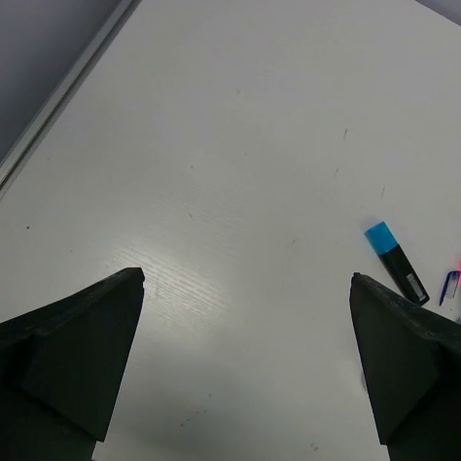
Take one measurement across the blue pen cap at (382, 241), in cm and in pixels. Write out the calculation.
Real size: about 3.2 cm
Endpoints: (374, 227), (388, 251)
Apparent size = sqrt((388 - 374)^2 + (251 - 227)^2) = 28 px
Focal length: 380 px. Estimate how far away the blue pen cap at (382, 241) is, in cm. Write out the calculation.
Distance from the camera = focal length * real size / apparent size = 380 * 3.2 / 28 = 43.4 cm
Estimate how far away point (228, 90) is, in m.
0.456
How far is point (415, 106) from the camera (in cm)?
50.9
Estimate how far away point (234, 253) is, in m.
0.411
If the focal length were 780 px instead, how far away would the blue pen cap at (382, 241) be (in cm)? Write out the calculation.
Distance from the camera = focal length * real size / apparent size = 780 * 3.2 / 28 = 89.1 cm
